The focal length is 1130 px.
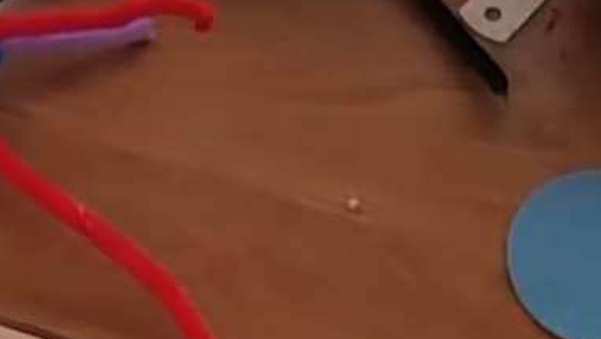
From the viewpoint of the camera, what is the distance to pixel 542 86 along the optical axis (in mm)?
366

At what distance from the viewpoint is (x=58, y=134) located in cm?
36.6

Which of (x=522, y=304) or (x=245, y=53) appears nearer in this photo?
(x=522, y=304)

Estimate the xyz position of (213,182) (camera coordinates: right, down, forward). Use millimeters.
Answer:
(-27, 4, 354)

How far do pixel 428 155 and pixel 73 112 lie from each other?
11.4cm

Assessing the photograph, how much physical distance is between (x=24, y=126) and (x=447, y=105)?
0.135m

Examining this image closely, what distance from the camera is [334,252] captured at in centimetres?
34.0

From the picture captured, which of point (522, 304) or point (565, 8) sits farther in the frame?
point (565, 8)

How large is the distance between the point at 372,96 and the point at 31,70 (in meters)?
0.112

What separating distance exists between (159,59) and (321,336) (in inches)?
4.37

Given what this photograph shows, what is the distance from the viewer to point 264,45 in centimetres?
37.7

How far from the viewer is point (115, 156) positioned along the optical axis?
1.182ft

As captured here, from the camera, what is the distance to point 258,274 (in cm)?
33.8

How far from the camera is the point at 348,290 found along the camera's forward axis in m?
0.334

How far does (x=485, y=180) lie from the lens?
35.1 cm

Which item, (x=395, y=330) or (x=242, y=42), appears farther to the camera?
(x=242, y=42)

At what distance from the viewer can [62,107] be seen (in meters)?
0.372

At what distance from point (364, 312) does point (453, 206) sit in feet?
0.148

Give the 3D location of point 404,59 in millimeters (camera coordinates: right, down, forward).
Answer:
(34, -36, 371)

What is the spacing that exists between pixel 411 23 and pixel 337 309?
0.340 feet

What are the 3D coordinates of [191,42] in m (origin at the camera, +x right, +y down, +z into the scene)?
(-0.035, -0.042, 0.378)
